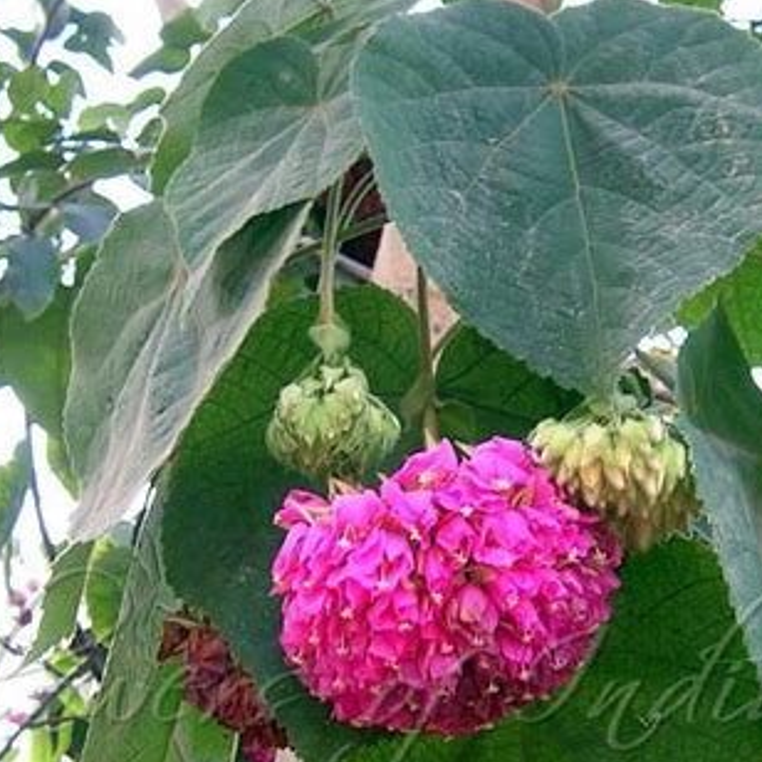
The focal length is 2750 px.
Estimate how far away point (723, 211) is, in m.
0.77
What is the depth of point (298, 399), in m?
0.84
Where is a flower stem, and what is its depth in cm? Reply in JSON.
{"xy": [426, 362], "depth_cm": 88.9}
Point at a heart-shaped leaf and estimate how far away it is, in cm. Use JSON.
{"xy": [154, 347], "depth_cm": 88.4}
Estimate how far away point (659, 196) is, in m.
0.79
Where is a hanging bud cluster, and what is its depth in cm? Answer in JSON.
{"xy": [622, 471], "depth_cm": 80.8}
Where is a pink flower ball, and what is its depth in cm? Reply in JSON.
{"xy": [441, 590], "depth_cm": 78.9}
